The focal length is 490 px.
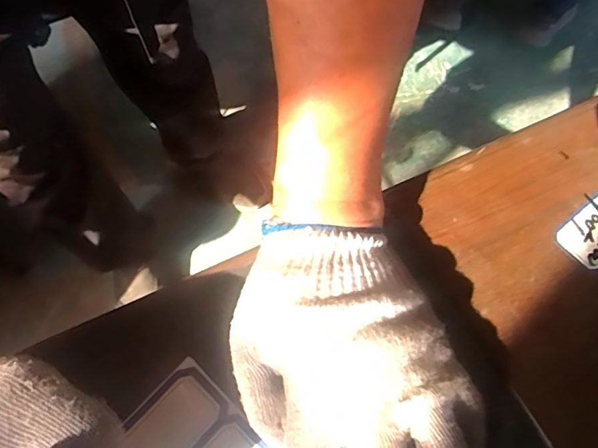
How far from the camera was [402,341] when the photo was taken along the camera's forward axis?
24.2 centimetres

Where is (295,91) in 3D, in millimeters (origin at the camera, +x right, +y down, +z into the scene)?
(-2, -72, 261)

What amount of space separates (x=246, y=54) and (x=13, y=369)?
1.206 m

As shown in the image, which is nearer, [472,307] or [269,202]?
[472,307]

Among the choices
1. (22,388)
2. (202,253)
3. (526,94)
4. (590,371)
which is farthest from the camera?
(526,94)

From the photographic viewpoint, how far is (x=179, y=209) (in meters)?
1.235

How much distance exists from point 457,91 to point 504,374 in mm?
1143

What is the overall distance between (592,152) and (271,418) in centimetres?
29.4

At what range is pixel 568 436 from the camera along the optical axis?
10.82 inches

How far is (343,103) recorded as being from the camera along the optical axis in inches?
10.07

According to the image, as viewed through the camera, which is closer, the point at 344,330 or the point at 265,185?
the point at 344,330

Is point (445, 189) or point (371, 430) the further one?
point (445, 189)

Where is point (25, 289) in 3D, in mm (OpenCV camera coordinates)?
(-598, 142, 1070)

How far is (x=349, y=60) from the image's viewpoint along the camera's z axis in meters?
0.248

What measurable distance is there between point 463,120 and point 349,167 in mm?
1120

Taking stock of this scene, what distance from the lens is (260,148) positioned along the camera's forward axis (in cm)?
126.7

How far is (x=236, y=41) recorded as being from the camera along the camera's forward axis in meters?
1.301

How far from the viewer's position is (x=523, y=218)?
33.5 cm

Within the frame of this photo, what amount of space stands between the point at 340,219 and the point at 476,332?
0.113 meters

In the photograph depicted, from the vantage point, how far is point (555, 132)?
365 mm

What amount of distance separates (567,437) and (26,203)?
0.746m

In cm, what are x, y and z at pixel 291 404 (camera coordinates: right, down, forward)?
(-0.4, 8.6, 23.4)

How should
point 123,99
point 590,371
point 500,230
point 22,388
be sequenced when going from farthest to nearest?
point 123,99 > point 500,230 > point 590,371 > point 22,388
